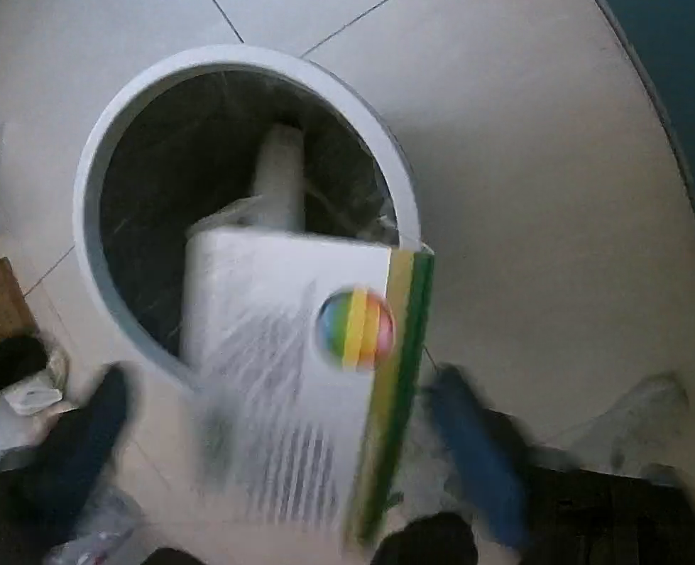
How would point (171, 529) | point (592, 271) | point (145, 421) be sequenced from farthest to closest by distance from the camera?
1. point (171, 529)
2. point (145, 421)
3. point (592, 271)

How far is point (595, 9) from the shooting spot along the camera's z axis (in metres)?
0.350

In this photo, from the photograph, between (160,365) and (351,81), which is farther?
(351,81)

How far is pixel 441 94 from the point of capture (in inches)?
16.83

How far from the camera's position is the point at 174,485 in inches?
29.34

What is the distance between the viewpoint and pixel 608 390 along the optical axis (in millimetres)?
481

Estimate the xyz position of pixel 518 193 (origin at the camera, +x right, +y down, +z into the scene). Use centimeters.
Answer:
(18.5, -9.1, 44.1)

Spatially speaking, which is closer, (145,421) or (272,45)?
(272,45)

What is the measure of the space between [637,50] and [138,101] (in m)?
0.470

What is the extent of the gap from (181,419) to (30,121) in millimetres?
581

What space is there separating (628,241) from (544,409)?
229mm

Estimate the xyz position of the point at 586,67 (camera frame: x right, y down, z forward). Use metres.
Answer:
(0.263, -0.216, 0.376)

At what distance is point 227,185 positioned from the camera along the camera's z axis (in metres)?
0.405

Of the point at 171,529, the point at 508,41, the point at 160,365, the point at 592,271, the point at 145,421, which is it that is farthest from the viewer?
the point at 171,529

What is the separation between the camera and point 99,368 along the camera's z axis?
0.699m

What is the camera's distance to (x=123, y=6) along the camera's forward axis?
471 millimetres

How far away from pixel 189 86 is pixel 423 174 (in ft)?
0.901

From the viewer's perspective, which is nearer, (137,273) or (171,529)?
(137,273)

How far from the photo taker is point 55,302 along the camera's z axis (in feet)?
2.243

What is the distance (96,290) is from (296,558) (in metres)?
0.689

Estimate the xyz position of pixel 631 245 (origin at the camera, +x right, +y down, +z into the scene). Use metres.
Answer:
(0.324, -0.033, 0.423)

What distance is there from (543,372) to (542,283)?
0.115m

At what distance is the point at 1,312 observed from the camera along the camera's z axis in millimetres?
646
